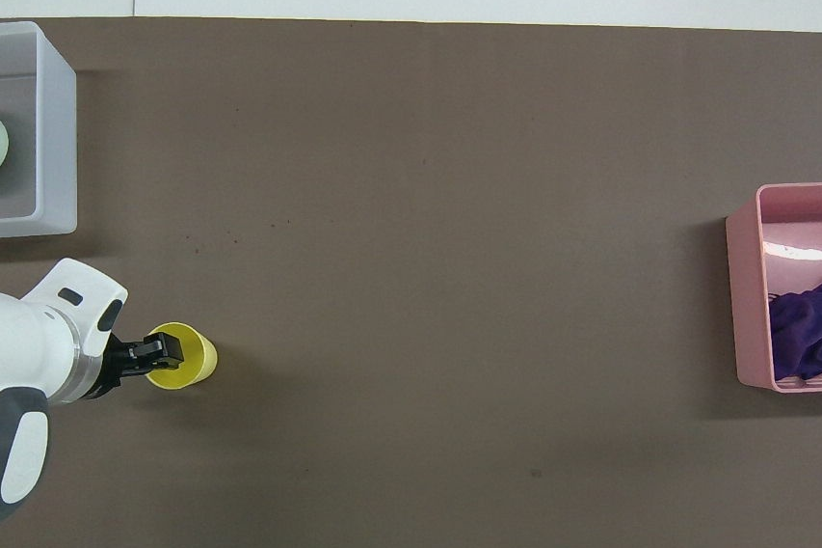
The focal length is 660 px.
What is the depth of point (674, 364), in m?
0.849
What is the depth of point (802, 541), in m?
0.835
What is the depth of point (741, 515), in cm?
83.7
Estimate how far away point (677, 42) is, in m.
0.882
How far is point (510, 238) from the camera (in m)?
0.862
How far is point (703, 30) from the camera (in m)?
0.886
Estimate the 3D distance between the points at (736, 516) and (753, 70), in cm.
58.8
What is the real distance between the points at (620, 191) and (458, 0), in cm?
33.9
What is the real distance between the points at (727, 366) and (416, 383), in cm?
40.1
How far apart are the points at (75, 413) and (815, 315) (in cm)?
92.4
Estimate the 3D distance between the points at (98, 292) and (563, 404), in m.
0.552
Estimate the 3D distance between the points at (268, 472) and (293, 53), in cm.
55.4
